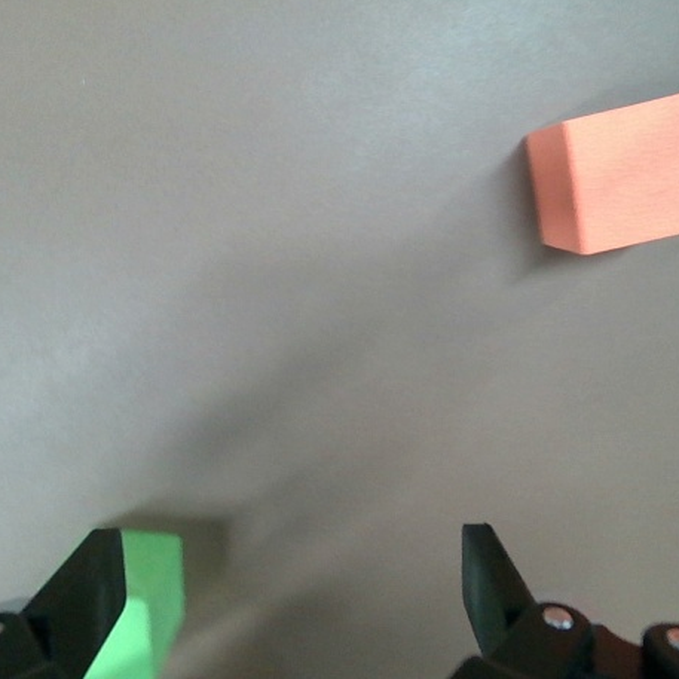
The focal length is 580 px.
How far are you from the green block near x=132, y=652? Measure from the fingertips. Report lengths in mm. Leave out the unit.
222
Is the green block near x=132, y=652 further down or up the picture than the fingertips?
down
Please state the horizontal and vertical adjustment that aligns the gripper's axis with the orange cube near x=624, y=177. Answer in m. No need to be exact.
right 0.14 and up 0.11
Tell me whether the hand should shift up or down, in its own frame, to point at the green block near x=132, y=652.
down
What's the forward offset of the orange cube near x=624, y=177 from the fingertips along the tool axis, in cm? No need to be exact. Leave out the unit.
9
